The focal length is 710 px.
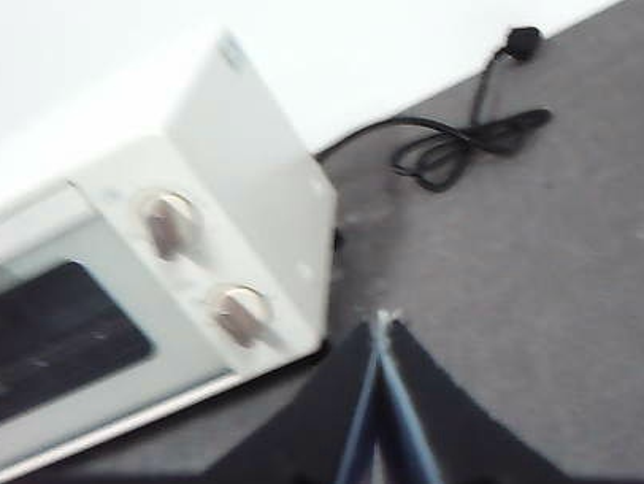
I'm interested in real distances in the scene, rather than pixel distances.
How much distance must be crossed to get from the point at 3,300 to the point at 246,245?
0.16 m

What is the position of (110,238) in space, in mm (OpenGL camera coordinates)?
(-124, 2, -433)

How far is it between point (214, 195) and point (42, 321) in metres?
0.15

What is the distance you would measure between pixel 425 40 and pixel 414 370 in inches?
27.74

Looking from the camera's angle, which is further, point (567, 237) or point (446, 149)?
point (446, 149)

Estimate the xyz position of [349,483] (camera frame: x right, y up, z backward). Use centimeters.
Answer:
(0.4, -3.0, -9.2)

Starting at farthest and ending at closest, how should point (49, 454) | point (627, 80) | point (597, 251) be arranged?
1. point (627, 80)
2. point (49, 454)
3. point (597, 251)

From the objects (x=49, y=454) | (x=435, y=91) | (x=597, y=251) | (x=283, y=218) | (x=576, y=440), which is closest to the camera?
(x=576, y=440)

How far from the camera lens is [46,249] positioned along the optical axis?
440 mm

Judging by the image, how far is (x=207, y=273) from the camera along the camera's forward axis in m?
0.44

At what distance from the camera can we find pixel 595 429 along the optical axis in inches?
13.73

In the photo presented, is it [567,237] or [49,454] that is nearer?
[567,237]

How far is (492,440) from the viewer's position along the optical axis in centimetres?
8.7

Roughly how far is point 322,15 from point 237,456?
2.341ft

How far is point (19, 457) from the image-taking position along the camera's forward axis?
0.55m

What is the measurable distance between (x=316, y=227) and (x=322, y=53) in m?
0.29

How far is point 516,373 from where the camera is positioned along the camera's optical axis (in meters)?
0.40

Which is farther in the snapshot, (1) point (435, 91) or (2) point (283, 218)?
(1) point (435, 91)

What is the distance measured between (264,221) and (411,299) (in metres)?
0.12

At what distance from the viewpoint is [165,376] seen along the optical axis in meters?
0.50

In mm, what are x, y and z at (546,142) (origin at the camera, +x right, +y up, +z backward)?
(189, 84, -586)

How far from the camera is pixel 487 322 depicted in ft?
1.47

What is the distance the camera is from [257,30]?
29.98 inches
